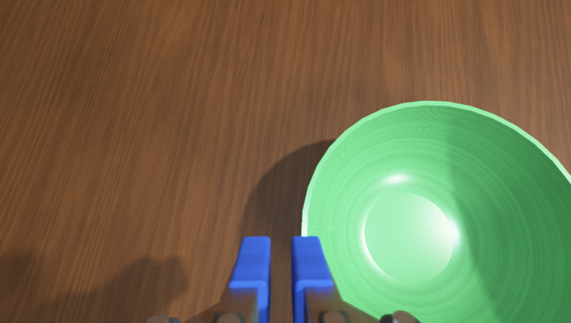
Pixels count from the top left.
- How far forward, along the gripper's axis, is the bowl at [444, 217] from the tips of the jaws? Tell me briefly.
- Still 0.105 m.
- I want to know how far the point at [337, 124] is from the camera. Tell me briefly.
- Around 0.246 m.
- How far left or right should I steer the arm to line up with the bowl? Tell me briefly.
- 0.125 m to the right, approximately.
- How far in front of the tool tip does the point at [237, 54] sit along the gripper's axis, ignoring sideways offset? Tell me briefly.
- 0.183 m forward.
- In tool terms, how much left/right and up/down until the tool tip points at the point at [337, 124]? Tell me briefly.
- 0.049 m to the right and 0.047 m up, roughly.
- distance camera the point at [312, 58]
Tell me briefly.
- 0.265 m.
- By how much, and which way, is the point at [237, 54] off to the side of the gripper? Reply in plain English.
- 0.040 m to the left to line up with the point at [237, 54].
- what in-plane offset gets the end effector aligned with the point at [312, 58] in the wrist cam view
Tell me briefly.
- Just 0.030 m to the right and 0.106 m up.
